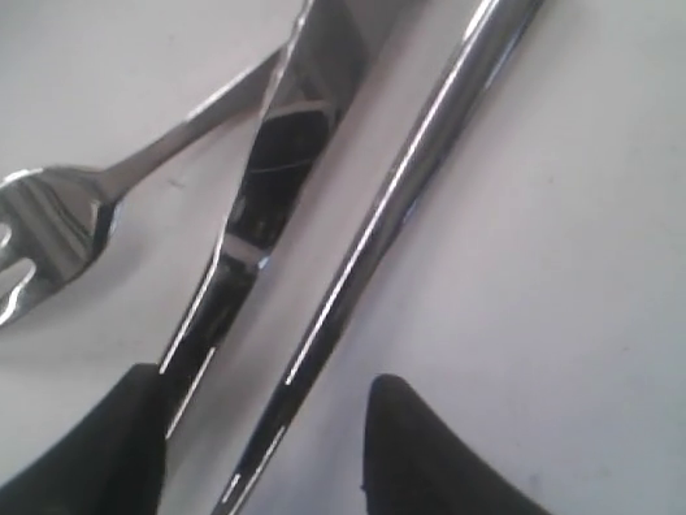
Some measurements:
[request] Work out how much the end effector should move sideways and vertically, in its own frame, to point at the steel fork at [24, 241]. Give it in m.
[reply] 0.054 metres to the left and 0.030 metres up
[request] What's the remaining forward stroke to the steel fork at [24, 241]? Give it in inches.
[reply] 1.5 inches
